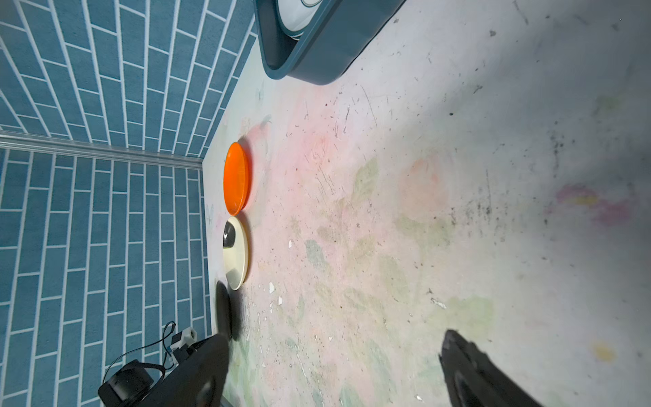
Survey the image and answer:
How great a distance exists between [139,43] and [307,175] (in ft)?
1.531

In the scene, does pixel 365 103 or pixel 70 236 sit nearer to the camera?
pixel 365 103

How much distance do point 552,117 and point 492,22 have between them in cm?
7.4

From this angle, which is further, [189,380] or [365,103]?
[365,103]

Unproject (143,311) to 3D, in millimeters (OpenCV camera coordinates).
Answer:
(-565, 277, 688)

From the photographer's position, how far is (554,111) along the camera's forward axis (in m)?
0.128

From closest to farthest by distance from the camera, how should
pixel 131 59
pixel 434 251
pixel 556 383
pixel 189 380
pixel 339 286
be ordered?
pixel 189 380 → pixel 556 383 → pixel 434 251 → pixel 339 286 → pixel 131 59

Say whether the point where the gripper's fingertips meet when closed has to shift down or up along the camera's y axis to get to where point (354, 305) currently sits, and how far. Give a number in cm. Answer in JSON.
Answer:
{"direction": "down", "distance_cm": 4.2}

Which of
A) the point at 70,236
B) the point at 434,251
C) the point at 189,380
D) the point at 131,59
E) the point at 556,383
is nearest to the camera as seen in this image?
the point at 189,380

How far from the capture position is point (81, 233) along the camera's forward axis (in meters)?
0.651

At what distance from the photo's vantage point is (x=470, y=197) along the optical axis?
16.0 cm

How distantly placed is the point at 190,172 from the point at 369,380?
3.003ft

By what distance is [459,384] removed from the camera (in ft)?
0.255

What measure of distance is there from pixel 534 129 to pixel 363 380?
0.810 feet

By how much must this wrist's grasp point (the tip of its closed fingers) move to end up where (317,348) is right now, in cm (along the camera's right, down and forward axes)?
(-1.6, 11.4, 20.2)

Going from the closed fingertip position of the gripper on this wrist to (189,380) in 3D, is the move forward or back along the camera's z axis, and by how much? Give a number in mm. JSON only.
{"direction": "back", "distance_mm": 22}

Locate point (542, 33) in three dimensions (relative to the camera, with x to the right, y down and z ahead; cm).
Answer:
(12.2, -9.8, 13.2)

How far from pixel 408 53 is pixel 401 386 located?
273mm

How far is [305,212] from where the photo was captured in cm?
32.0

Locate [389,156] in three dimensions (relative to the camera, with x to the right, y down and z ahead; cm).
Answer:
(5.5, -4.9, 21.2)

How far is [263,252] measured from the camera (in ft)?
1.398

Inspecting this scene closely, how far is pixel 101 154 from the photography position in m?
0.714

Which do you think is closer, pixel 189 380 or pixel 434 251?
pixel 189 380

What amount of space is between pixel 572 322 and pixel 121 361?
93.3cm

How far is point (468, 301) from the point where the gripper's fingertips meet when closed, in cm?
11.9

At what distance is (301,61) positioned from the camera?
215mm

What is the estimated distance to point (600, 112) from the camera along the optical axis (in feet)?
0.379
